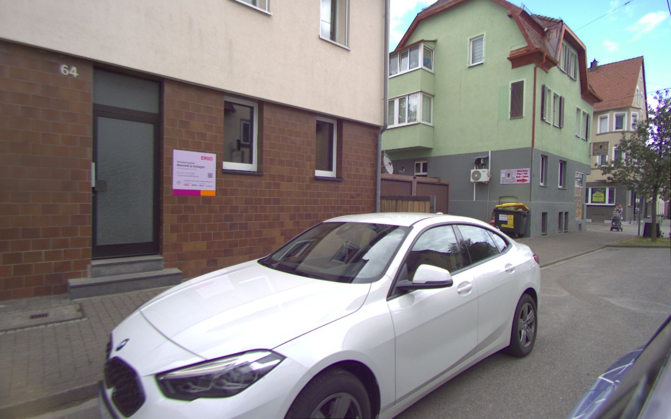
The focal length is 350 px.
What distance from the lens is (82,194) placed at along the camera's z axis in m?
4.75

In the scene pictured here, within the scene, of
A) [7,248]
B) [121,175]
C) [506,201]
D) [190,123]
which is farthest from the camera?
[506,201]

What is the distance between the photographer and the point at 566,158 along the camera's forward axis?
18548 mm

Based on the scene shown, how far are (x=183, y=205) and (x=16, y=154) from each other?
6.89 ft

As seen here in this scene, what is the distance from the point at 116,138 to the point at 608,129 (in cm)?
3824

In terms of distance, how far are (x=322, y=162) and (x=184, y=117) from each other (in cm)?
461

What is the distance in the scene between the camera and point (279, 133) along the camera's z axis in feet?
22.3

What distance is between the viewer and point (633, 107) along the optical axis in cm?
2966

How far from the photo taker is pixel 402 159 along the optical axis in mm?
20897

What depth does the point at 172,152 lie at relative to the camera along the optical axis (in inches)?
217

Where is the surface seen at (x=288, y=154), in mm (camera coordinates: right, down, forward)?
(-842, -974, 6939)

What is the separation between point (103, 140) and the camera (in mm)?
5120

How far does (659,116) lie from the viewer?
617 inches

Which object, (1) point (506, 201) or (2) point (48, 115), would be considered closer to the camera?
(2) point (48, 115)

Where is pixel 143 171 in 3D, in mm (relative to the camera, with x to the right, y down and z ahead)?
(-2969, -518, 5486)

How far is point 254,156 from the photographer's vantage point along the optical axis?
6.75 m

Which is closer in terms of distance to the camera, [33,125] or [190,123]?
[33,125]

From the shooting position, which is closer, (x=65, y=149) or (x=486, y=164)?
(x=65, y=149)

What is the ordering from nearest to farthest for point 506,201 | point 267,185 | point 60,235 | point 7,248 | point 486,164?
point 7,248, point 60,235, point 267,185, point 506,201, point 486,164

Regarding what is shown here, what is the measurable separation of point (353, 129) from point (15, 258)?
247 inches

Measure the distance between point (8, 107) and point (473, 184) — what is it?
1739cm

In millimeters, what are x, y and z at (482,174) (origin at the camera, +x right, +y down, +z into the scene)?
(7667, -1528, 17586)

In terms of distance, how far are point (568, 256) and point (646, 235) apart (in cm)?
1134
